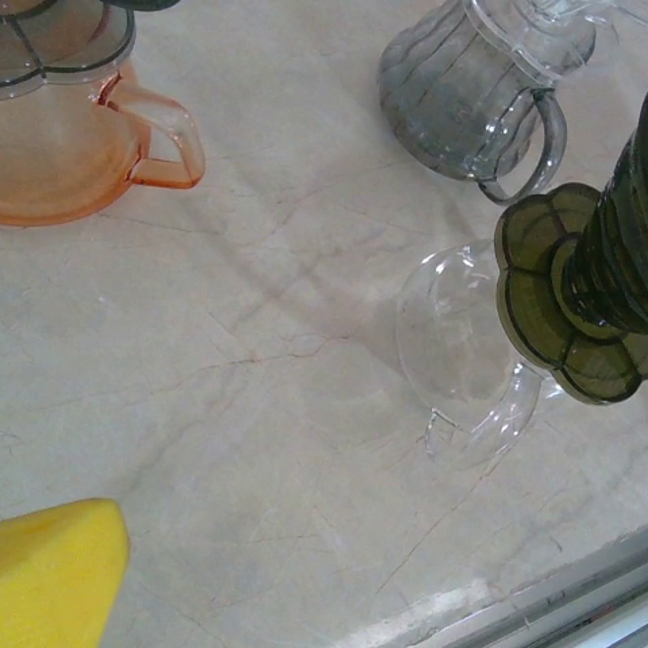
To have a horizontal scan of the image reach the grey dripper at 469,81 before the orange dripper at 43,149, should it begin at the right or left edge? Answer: Right
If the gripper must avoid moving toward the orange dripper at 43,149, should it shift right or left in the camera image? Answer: Right
